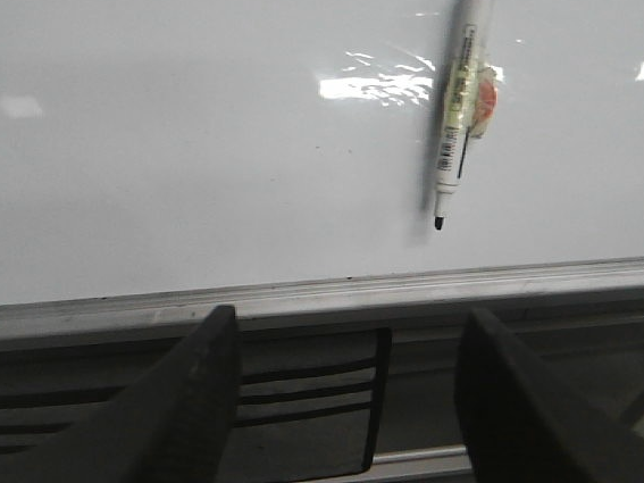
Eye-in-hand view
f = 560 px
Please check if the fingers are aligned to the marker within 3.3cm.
No.
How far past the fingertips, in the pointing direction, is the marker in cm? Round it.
19cm.
